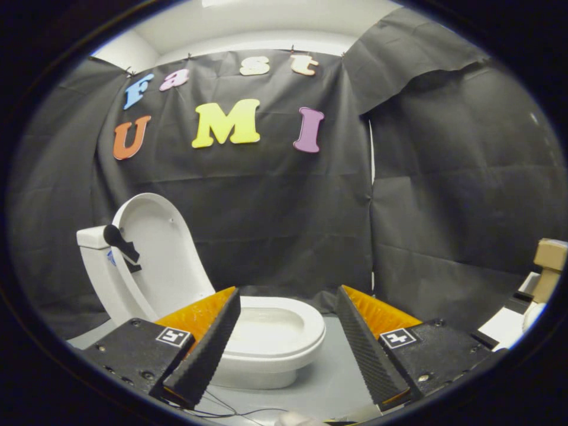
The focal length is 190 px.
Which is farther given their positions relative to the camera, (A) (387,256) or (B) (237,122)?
(B) (237,122)

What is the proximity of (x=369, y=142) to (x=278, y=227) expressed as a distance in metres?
0.775

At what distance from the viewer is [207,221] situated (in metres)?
1.072

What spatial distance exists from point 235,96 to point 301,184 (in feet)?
2.548

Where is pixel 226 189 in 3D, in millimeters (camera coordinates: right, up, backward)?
(-330, 157, -1050)

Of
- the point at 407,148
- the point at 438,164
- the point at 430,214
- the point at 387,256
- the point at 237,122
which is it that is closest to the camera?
the point at 438,164

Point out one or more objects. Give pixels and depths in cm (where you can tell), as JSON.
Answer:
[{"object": "bowl", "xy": [276, 331], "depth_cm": 51.7}, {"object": "tank", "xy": [92, 236]}]

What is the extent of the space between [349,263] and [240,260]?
0.687 metres

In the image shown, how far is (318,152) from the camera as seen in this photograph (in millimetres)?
1044

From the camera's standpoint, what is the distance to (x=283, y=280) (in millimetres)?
1176

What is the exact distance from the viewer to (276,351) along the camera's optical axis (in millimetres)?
336

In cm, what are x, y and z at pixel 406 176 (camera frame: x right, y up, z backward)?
(53.0, 18.6, -69.3)

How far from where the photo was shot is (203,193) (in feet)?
3.417

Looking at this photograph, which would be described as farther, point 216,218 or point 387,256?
point 216,218

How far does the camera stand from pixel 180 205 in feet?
3.403

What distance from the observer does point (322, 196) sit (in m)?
1.092

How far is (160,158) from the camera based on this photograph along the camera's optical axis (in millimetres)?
973

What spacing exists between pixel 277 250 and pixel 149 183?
3.207ft
